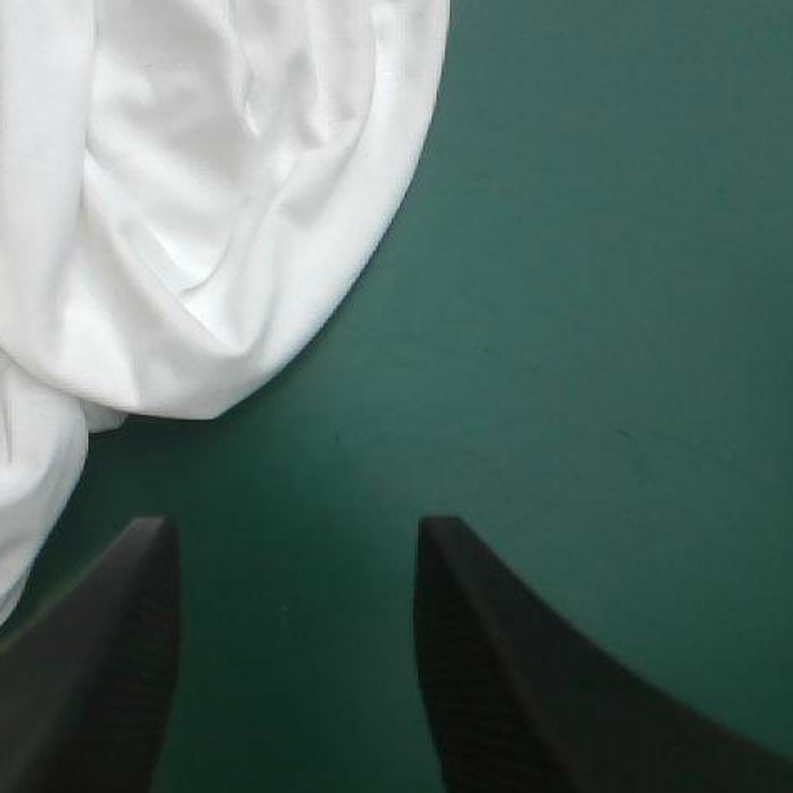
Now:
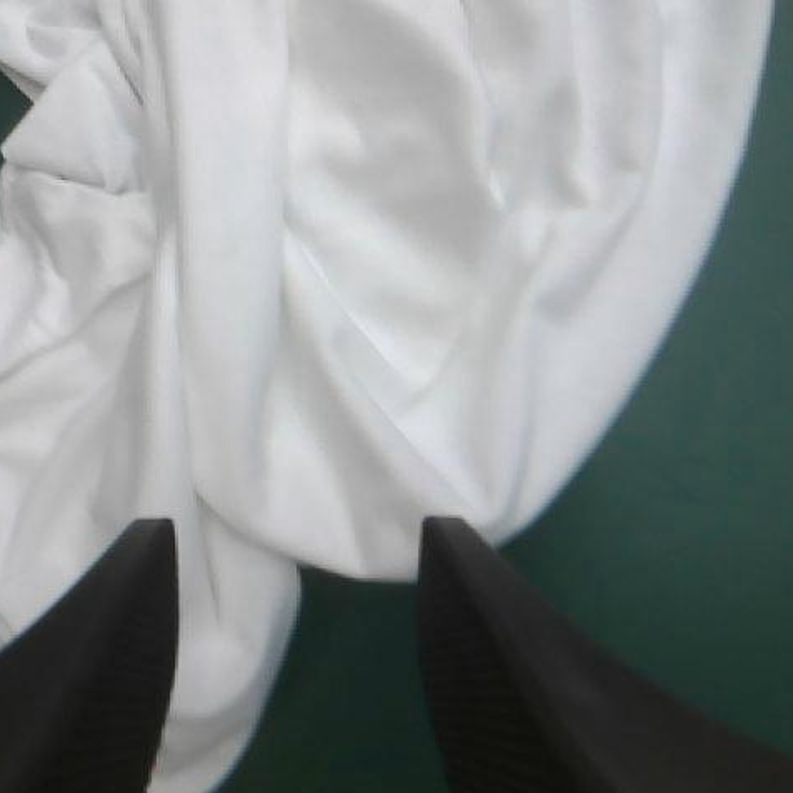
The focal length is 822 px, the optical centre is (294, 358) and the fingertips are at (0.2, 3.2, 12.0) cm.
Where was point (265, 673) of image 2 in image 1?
[51, 488]
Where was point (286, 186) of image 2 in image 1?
[89, 121]
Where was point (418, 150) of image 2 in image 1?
[194, 96]
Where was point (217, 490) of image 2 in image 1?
[14, 338]
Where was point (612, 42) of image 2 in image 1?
[336, 30]
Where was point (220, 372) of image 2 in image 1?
[23, 242]
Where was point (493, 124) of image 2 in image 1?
[249, 75]
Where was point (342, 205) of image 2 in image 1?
[136, 141]
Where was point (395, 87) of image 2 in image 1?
[177, 50]
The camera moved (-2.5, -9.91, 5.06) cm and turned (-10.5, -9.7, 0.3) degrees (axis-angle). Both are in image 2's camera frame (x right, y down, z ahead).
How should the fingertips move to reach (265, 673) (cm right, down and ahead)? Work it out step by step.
In image 1: (51, 488)
Lens distortion: small
With the camera's turn undone = (51, 488) rotated by (10.5, 9.7, -0.3) degrees = (199, 335)
Disparity in y = 335 - 673 = -338 px
Pixels from centre = 335 - 358 = -23 px
Depth = (focal length * move down - pixels from centre * move ahead) / disparity = (822 * (-9.91) - (-23) * 5.06) / (-338) = (-8146.02 - (-116.38)) / (-338) = -8029.64 / (-338) = 23.8 cm
Right of the camera = (x - centre x) * depth / focal length = (265 - 294) * 23.8 / 822 = -0.8 cm
Down from the camera = (y - centre y) * depth / focal length = (673 - 358) * 23.8 / 822 = 9.1 cm
Offset = (right, down, depth) - fingertips = (-0.8, 9.1, 23.8) - (0.2, 3.2, 12.0) = (-1.0, 5.9, 11.8) cm
Would closing now pinch that exact spot? no
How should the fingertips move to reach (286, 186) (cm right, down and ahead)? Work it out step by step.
In image 1: (89, 121)
Lens distortion: small
With the camera's turn undone = (89, 121) rotated by (10.5, 9.7, -0.3) degrees = (221, -43)
Disparity in y = -43 - 186 = -229 px
Pixels from centre = -43 - 358 = -401 px
Depth = (focal length * move down - pixels from centre * move ahead) / disparity = (822 * (-9.91) - (-401) * 5.06) / (-229) = (-8146.02 - (-2029.06)) / (-229) = -6116.96 / (-229) = 26.7 cm
Right of the camera = (x - centre x) * depth / focal length = (286 - 294) * 26.7 / 822 = -0.3 cm
Down from the camera = (y - centre y) * depth / focal length = (186 - 358) * 26.7 / 822 = -5.6 cm
Offset = (right, down, depth) - fingertips = (-0.3, -5.6, 26.7) - (0.2, 3.2, 12.0) = (-0.5, -8.8, 14.7) cm
Would closing now pinch that exact spot? no
